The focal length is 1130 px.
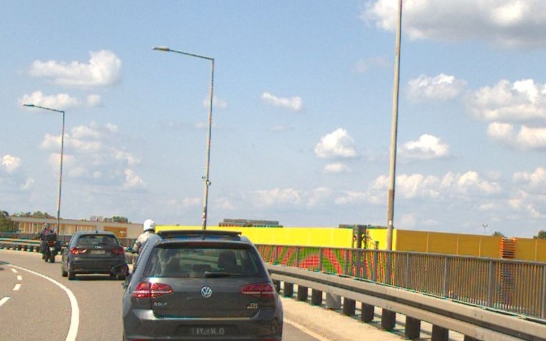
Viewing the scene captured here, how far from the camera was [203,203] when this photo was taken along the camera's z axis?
4769cm

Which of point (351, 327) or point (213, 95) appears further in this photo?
point (213, 95)

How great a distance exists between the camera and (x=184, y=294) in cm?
1114

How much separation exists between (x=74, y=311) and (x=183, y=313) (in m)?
9.49

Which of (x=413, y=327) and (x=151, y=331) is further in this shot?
(x=413, y=327)

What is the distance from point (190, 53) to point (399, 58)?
2123cm

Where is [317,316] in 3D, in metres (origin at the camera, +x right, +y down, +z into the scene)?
(0.74, 2.28, 18.39)

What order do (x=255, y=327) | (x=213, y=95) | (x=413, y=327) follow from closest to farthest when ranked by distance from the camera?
(x=255, y=327) → (x=413, y=327) → (x=213, y=95)

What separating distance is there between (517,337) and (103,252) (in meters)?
23.5

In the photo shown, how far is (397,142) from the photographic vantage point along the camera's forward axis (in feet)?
90.6

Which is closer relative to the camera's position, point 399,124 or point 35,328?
point 35,328

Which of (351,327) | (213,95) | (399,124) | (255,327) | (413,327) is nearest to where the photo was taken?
(255,327)

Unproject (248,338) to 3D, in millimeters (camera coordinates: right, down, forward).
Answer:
(-245, 1590, 11122)

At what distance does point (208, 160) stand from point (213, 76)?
11.2 ft

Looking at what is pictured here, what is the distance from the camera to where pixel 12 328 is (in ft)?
55.1

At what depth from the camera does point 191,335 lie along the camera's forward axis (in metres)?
11.1

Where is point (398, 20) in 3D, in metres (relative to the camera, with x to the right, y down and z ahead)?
(3.08, -3.50, 27.81)

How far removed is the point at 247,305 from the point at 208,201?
3670 cm

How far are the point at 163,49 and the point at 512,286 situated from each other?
3049cm

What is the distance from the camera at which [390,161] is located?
89.9 feet

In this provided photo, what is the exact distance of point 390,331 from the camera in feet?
51.8

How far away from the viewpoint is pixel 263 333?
11219mm

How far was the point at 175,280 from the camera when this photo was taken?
1120cm
